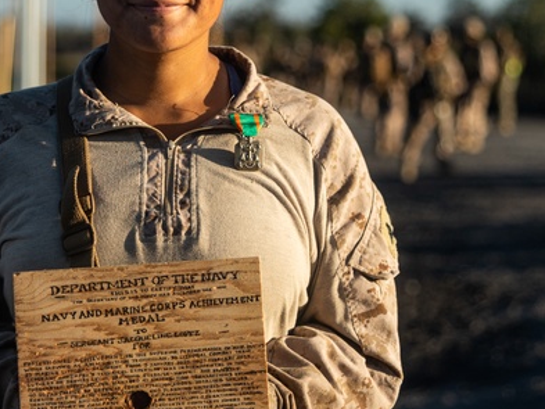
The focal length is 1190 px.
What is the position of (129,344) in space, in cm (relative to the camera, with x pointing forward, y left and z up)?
(185, 22, -22)

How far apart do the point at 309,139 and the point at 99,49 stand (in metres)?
0.44

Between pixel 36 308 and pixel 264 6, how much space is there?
2435 inches

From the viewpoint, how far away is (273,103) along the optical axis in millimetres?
2239

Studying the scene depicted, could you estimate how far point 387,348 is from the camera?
2192 millimetres

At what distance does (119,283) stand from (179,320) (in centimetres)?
11

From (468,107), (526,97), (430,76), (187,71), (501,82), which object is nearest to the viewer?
(187,71)

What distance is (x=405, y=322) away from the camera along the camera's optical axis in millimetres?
8890

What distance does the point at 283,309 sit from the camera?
7.05ft

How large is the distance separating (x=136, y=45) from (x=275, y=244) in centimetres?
44

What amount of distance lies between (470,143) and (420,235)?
9.95 m

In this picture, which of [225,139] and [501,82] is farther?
[501,82]

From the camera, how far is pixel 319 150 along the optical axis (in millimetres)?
2226

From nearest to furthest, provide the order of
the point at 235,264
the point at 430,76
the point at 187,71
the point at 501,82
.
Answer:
the point at 235,264
the point at 187,71
the point at 430,76
the point at 501,82

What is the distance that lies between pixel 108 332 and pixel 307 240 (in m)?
0.48

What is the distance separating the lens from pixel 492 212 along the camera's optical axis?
13.6 metres

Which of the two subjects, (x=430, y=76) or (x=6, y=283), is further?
(x=430, y=76)

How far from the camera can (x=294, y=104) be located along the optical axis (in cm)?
226

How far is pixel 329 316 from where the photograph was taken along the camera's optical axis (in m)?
2.18

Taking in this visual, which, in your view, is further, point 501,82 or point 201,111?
point 501,82

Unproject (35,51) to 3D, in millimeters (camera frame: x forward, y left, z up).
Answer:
(17870, 3624, 2338)

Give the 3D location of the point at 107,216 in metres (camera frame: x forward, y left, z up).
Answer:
(2.05, 0.29, -0.02)

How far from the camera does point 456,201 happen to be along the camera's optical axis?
1444 centimetres
